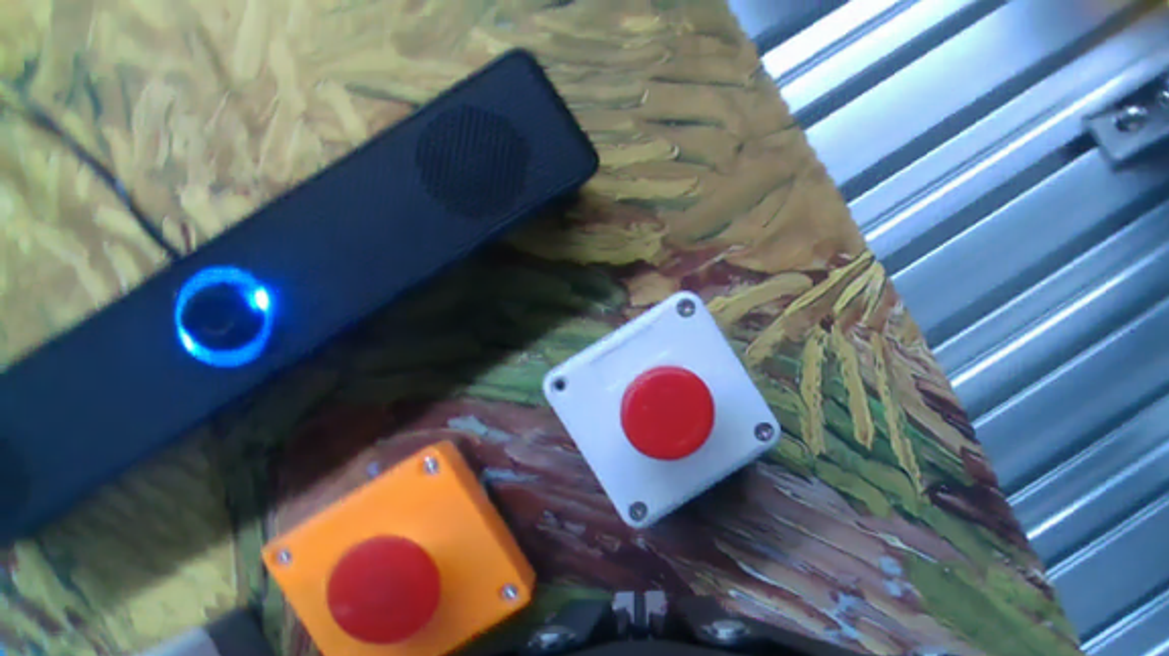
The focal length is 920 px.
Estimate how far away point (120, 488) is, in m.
0.396
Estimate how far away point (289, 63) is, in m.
0.407
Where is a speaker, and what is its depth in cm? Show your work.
Position in the image: (484, 155)
Edge pixels: (226, 231), (304, 355)
Span in the image = √((304 − 226)² + (355 − 231)²) = 146 px
Actual span ≈ 5.5 cm
Distance = focal length × actual span ÷ span in the image = 920 × 5.5 ÷ 146 = 34.7 cm
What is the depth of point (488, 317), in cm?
41.0
